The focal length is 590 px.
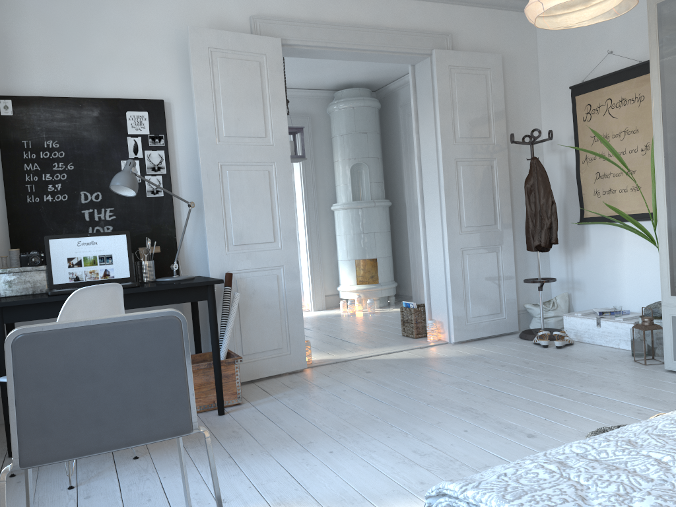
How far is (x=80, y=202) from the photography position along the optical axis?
11.7ft

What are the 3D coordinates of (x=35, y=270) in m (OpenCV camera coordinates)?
(-1.65, 0.03, 3.19)

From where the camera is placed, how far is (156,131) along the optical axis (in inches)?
148

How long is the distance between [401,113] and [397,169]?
0.74m

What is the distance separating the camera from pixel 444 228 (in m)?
4.68

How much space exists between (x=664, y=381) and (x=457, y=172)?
7.15 ft

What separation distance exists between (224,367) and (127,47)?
2114 millimetres

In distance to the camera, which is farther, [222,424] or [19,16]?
[19,16]

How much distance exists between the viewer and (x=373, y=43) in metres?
4.42

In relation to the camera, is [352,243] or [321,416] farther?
[352,243]

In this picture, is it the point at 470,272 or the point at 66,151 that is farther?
the point at 470,272

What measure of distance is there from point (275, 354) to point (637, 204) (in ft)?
9.44

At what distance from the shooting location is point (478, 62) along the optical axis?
188 inches

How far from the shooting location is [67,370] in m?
1.44

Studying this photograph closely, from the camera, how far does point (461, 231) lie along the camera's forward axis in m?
4.72

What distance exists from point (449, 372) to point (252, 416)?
53.6 inches

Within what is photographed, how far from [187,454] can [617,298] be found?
3.52 m

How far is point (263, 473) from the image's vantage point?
2413 millimetres

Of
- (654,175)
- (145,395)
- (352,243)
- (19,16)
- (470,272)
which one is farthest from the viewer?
(352,243)

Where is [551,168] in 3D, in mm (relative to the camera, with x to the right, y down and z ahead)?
(1865, -835, 5111)

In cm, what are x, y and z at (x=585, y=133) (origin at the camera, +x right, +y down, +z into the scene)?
(199, -105, 470)

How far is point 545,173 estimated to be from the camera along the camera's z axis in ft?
15.1

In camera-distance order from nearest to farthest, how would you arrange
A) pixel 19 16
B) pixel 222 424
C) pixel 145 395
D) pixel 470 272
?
1. pixel 145 395
2. pixel 222 424
3. pixel 19 16
4. pixel 470 272
